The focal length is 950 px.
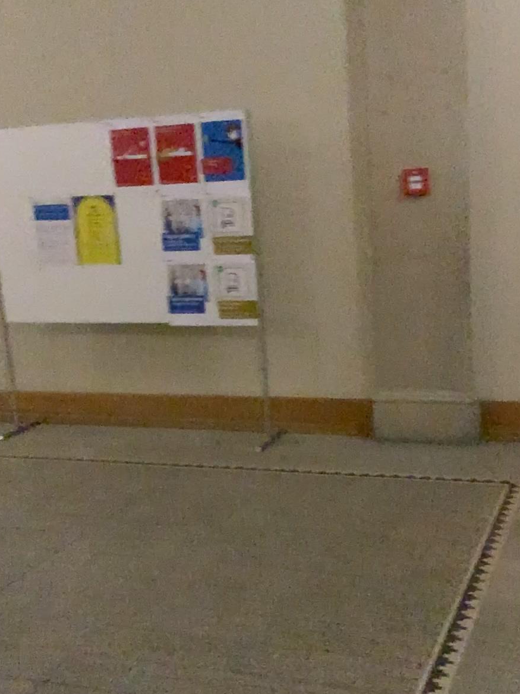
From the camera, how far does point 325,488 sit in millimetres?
4772

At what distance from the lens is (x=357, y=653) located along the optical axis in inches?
122

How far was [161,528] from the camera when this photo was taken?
4363mm

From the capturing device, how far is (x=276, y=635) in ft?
10.7

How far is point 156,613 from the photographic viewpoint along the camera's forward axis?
3501mm

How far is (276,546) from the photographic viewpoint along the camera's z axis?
4.06 metres
